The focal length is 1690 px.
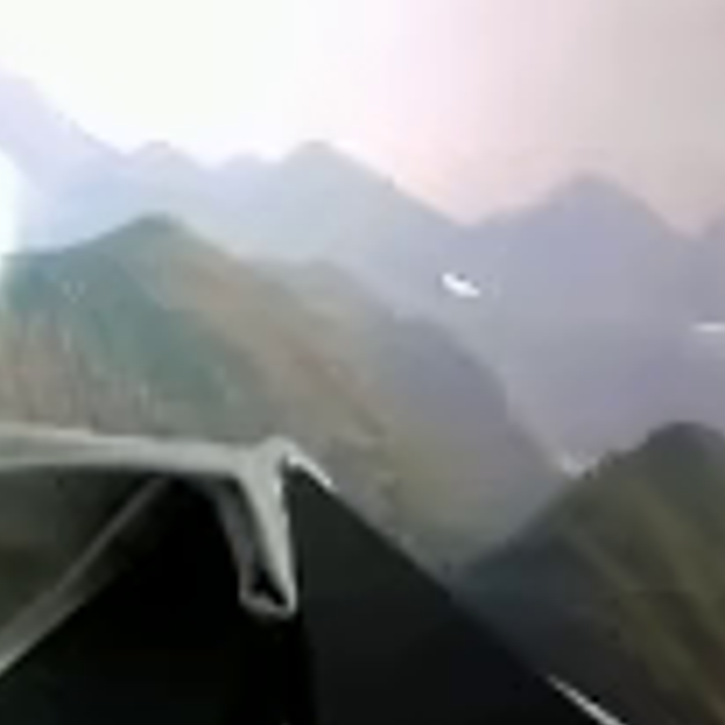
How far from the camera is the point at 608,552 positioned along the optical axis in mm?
681

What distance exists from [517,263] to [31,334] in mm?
228

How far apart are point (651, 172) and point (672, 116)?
3.6cm

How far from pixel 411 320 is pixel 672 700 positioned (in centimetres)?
18.8

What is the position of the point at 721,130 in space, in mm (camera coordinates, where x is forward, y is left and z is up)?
(792, -165, 108)

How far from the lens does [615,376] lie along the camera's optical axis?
70.6 centimetres

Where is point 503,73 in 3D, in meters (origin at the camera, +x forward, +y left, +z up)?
(0.704, -0.058, 0.120)

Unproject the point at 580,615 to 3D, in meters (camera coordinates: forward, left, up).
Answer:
(0.662, -0.083, -0.097)

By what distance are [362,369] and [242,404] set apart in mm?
58

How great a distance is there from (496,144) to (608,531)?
0.162m

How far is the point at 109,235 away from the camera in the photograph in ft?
1.831

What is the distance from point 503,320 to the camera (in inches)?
26.37

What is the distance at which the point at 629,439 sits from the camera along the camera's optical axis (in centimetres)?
70.3

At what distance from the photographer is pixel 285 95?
62.2 centimetres

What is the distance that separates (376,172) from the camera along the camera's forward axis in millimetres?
644

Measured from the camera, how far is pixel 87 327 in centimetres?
54.4

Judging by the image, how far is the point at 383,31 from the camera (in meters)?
0.664

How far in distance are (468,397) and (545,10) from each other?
7.43 inches
